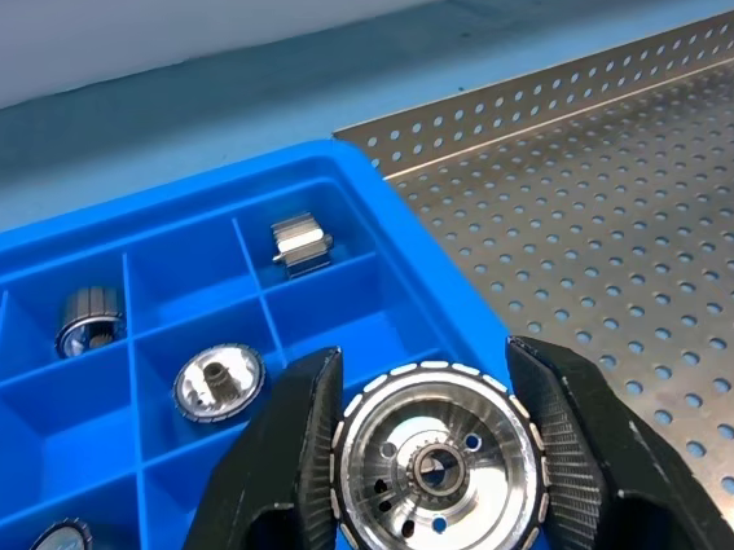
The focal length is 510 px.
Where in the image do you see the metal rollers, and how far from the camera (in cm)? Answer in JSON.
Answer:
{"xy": [436, 474], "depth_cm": 9.0}

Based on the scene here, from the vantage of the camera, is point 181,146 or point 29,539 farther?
point 181,146

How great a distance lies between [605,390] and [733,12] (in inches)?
17.83

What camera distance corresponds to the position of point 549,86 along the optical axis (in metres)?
0.373

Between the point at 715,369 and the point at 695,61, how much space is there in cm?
30.1

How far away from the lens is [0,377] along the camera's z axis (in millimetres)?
200

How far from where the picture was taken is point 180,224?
24.5 cm

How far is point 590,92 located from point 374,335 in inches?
10.95

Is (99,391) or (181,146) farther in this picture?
(181,146)

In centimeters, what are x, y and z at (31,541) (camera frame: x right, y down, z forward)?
(-10.6, 8.5, 16.1)

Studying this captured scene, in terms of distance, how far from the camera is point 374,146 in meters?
0.344

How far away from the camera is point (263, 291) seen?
0.701 feet

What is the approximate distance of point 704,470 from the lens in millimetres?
192

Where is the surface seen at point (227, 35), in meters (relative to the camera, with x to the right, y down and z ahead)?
(-0.119, -0.205, 0.443)

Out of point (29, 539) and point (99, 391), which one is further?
point (99, 391)

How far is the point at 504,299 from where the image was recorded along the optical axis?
26.3 cm

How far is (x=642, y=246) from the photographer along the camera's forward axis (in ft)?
0.928

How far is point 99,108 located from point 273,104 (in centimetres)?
14.5
